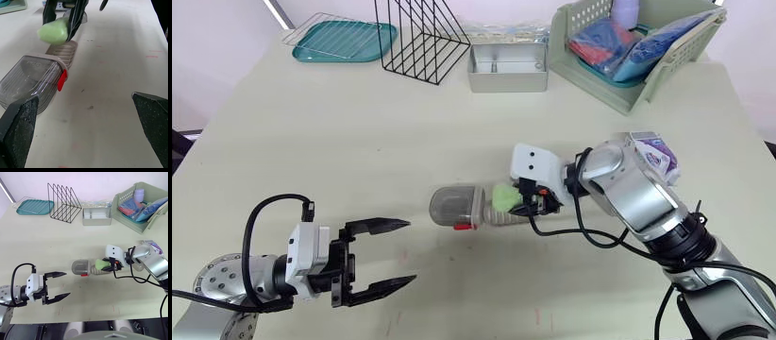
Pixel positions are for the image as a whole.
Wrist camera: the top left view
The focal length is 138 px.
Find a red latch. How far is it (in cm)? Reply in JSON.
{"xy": [61, 79], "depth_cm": 18.7}
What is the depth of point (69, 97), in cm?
18.8
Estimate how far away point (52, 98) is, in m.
0.190
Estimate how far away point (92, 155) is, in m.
0.133
